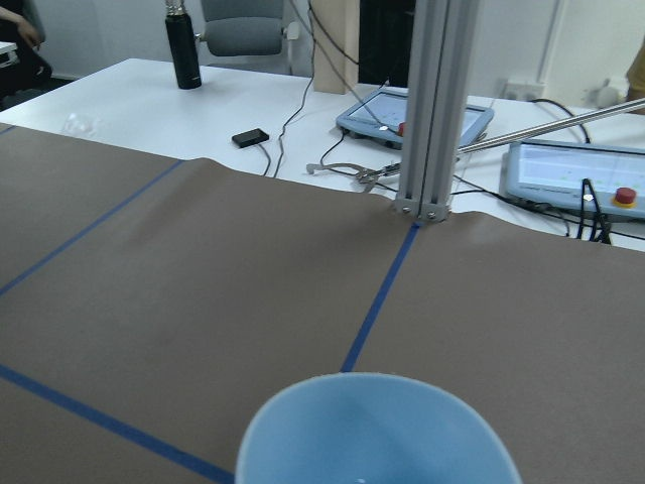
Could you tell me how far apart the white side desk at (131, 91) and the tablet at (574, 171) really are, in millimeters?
1044
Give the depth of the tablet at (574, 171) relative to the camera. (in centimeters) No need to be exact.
82
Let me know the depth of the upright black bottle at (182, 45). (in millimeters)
1127
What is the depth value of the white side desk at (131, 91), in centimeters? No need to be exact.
120
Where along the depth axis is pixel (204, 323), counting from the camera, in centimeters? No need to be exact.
48
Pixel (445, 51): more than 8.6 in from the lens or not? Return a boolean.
true
